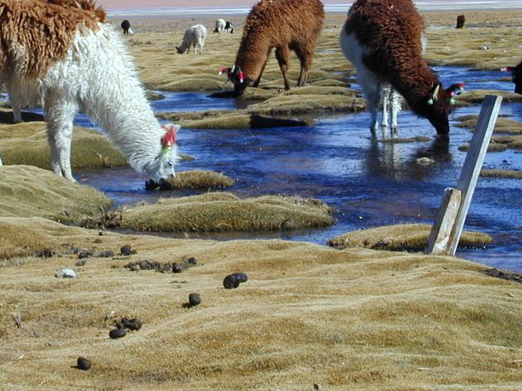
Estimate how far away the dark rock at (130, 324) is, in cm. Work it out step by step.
Endpoints: (118, 320), (141, 326)
Physical span ≈ 17.8 cm
Apparent span = √((141 − 118)² + (326 − 320)²) = 24 px
Focal length ≈ 1100 px
Distance = focal length × physical span ÷ apparent span = 1100 × 17.8 ÷ 24 = 815.8 cm
